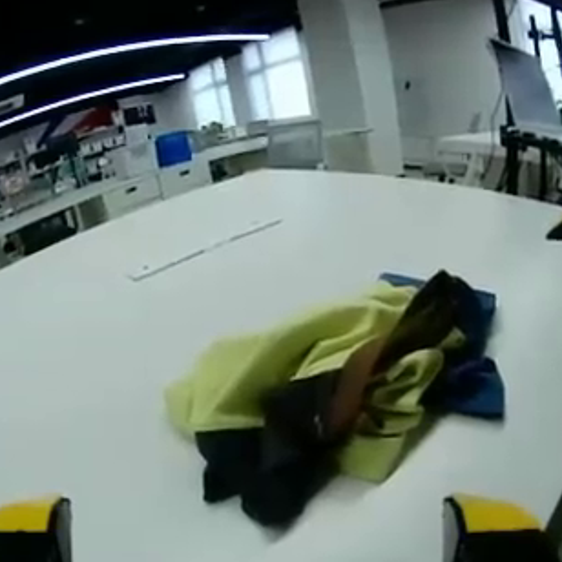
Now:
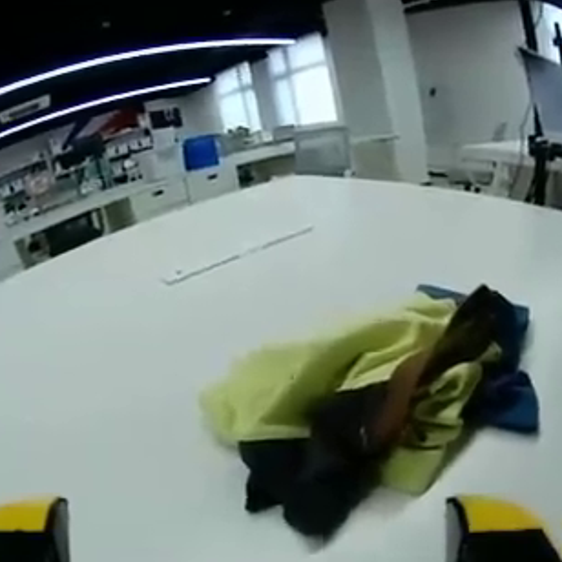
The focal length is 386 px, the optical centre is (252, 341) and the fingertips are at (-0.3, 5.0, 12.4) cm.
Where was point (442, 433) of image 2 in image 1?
[401, 420]
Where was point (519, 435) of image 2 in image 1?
[484, 421]
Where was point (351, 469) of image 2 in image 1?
[307, 459]
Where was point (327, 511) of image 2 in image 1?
[284, 501]
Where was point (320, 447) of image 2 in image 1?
[274, 437]
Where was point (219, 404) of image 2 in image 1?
[182, 396]
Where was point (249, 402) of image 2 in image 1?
[206, 392]
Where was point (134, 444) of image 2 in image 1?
[101, 439]
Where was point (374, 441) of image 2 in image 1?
[330, 430]
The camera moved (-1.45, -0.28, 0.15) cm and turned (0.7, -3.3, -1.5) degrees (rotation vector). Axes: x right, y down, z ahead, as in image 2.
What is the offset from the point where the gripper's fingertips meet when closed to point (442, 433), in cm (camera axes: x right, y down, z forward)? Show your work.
Same point in image 1: (401, 420)
Lens distortion: too large to triangulate
Depth by eye: about 21.6 cm
Right of the camera: about 11.9 cm
Down from the camera: about 5.7 cm
From the fingertips = (right, down, depth) - fingertips = (11.9, 5.7, 21.6) - (-0.3, 5.0, 12.4) = (12.2, 0.7, 9.2) cm
Between the fingers? no
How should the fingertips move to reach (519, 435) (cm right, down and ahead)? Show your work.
Same point in image 1: (484, 421)
Lens distortion: too large to triangulate
Depth by eye: about 21.4 cm
Right of the camera: about 18.5 cm
Down from the camera: about 6.5 cm
From the fingertips = (right, down, depth) - fingertips = (18.5, 6.5, 21.4) - (-0.3, 5.0, 12.4) = (18.8, 1.5, 9.0) cm
Between the fingers? no
